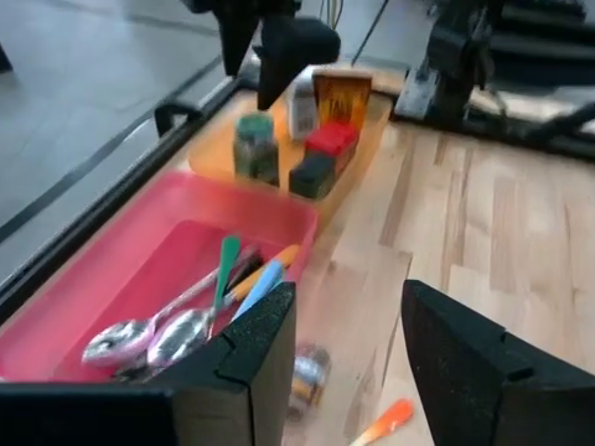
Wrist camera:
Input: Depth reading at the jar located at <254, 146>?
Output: 45.6 cm.
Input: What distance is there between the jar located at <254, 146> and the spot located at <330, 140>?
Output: 9.1 cm.
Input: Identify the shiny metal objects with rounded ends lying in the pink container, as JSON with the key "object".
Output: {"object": "spoons"}
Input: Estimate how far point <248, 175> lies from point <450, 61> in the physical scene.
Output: 33.9 cm.
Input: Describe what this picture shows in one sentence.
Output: A robot gripper's dark jaws are open above a light wooden tabletop, with a pink tray of spoons and other utensils and an orange tray of small containers beside a dark rail, and parts of other robotic equipment in the background.
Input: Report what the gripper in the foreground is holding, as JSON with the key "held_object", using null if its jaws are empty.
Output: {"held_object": null}
